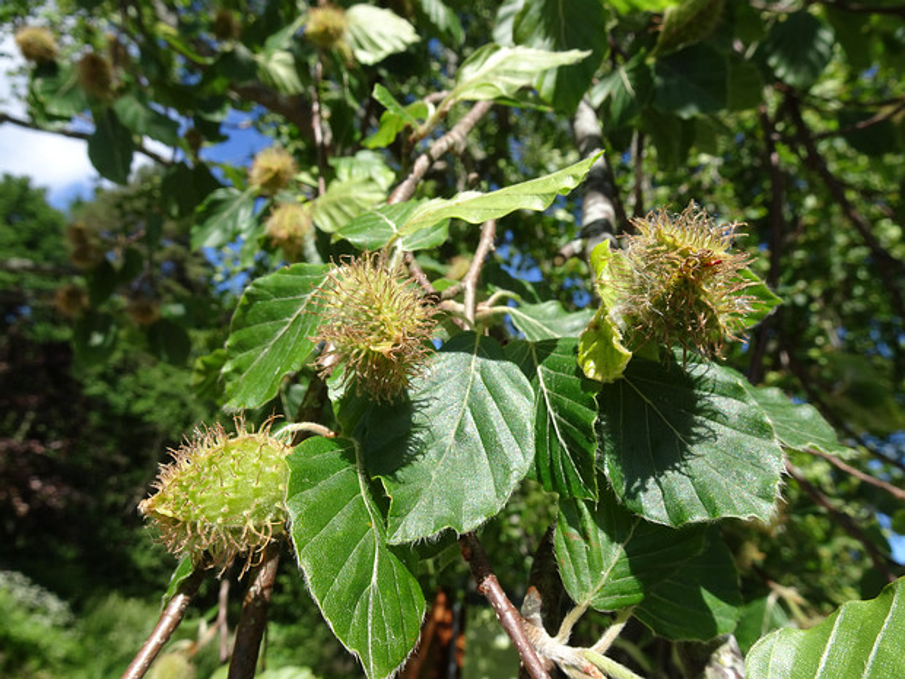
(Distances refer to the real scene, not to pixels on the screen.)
- distance between the spot at [574, 459] and the spot at [497, 443]: 14 millimeters
- estimated 3D distance, the spiky beech nut husk at [683, 282] to the green beech leaf at [453, 441]: 49 millimeters
- direct distance the spot at [245, 479]–the spot at [742, 479]: 89 millimeters
